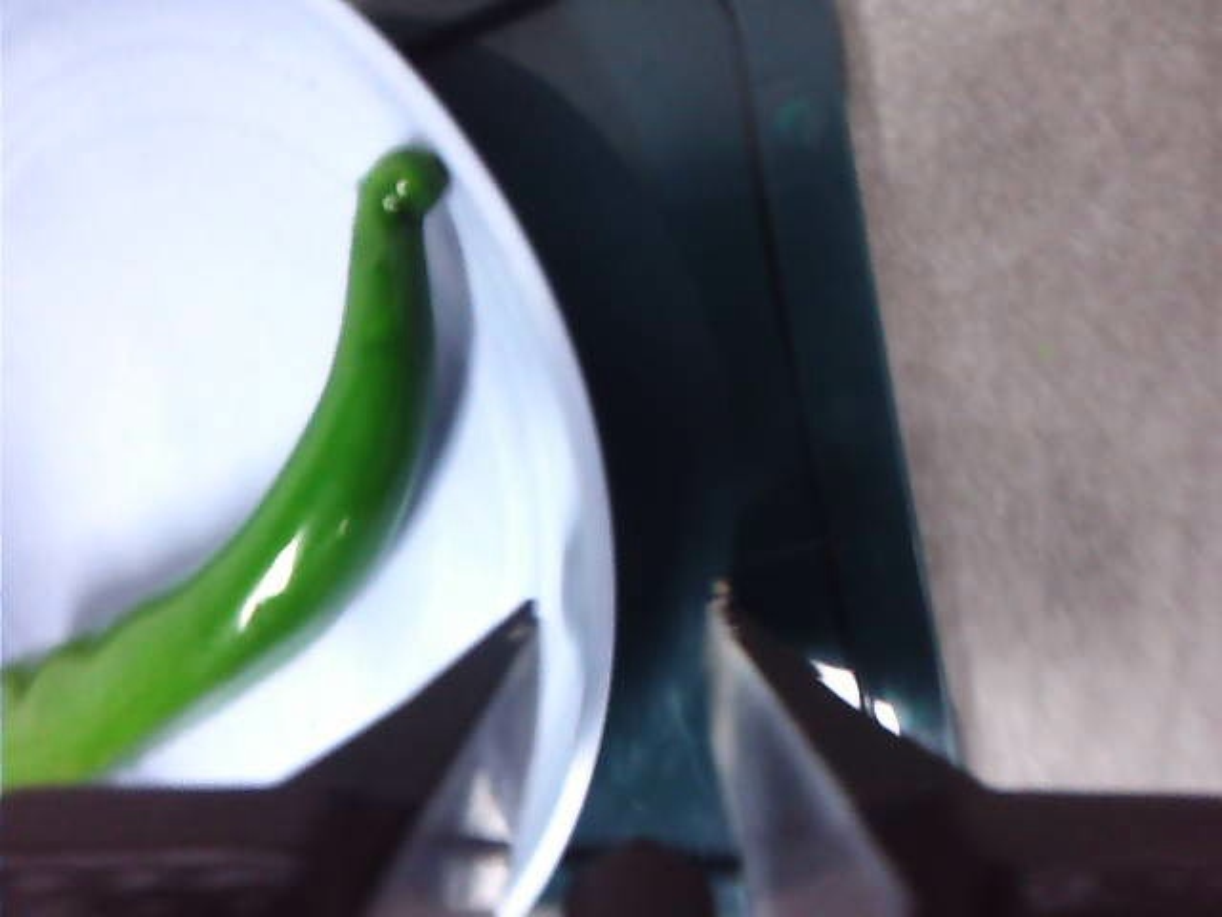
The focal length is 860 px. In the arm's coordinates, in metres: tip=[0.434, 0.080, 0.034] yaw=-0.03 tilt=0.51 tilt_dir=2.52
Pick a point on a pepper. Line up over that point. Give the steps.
Pepper: at (323, 497)
Where the gripper would land: (625, 621)
Error right in the picture ≈ -0.048 m
Error up in the picture ≈ 0.018 m
Picture right, in the arm's axes = (cos(yaw), sin(yaw)) = (cos(-0.03), sin(-0.03)) = (1.000, -0.030)
Picture up, in the arm's axes = (-sin(yaw), cos(yaw)) = (0.030, 1.000)
Move = error right · picture right + error up · picture up = -0.048 · (1.000, -0.030) + 0.018 · (0.030, 1.000) = (-0.047, 0.019) m
Goal = tip + move = (0.434, 0.080) + (-0.047, 0.019) = (0.387, 0.099) m
Distance to move = √((-0.047)² + 0.019²) = 0.051 m
Lined up before the move (within 0.02 m)? 0.051 ≥ 0.02, so no
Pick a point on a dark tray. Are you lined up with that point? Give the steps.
Dark tray: at (804, 383)
Where the gripper would land: (625, 621)
Error right in the picture ≈ 0.024 m
Error up in the picture ≈ 0.038 m
Picture right, in the arm's axes = (cos(yaw), sin(yaw)) = (cos(-0.03), sin(-0.03)) = (1.000, -0.030)
Picture up, in the arm's axes = (-sin(yaw), cos(yaw)) = (0.030, 1.000)
Move = error right · picture right + error up · picture up = 0.024 · (1.000, -0.030) + 0.038 · (0.030, 1.000) = (0.025, 0.037) m
Goal = tip + move = (0.434, 0.080) + (0.025, 0.037) = (0.459, 0.117) m
Distance to move = √(0.025² + 0.037²) = 0.045 m
Lined up (within 0.02 m)? 0.045 ≥ 0.02, so no
